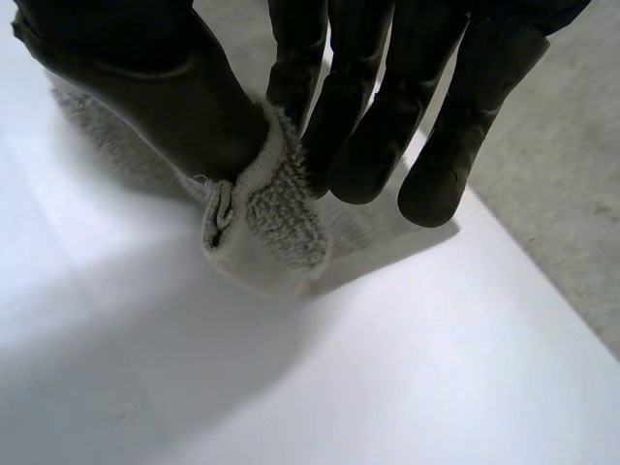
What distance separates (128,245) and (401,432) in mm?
174

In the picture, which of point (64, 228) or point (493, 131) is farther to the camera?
point (493, 131)

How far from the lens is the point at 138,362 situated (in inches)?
5.90

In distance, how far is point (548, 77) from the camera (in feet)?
1.60

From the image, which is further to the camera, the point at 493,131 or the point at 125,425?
the point at 493,131

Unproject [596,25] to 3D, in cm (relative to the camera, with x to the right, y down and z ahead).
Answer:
(34.5, -24.3, 45.2)

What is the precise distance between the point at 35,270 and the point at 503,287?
1.379 ft

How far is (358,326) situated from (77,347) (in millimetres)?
153

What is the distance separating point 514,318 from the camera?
1.255ft

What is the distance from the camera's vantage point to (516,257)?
1.684ft

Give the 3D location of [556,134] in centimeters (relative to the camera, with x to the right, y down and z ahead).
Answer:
(32.9, -12.5, 49.8)

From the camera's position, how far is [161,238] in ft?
0.62

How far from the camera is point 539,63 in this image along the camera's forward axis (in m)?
0.49

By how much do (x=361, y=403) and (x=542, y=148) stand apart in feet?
1.53

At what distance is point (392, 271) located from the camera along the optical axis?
0.30 m

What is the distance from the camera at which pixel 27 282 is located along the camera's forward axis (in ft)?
0.47

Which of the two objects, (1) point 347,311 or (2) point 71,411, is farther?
(1) point 347,311

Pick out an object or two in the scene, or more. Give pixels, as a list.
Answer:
- towel (276, 218)
